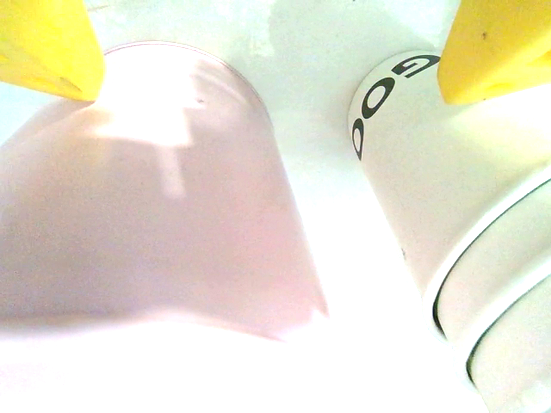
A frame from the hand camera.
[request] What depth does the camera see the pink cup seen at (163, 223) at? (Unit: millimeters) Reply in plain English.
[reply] Around 59 mm.
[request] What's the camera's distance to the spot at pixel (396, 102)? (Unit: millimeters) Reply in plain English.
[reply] About 129 mm.
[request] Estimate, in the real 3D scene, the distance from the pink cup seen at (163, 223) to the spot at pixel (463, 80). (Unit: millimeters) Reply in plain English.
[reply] The distance is about 79 mm.
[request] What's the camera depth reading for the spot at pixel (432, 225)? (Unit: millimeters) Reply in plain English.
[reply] Around 90 mm.
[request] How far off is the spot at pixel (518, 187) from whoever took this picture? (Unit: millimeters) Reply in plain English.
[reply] Somewhere near 73 mm.
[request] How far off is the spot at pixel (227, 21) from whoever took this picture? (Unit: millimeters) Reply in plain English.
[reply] I'd say 139 mm.
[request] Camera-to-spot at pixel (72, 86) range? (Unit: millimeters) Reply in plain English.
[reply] Maybe 81 mm.
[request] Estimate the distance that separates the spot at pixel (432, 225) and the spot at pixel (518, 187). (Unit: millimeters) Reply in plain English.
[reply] Somewhere around 23 mm.
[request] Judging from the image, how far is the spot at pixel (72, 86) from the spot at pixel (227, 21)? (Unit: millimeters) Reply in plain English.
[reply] That's roughly 80 mm.
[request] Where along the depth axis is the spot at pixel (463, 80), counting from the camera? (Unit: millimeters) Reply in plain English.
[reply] Estimated at 84 mm.
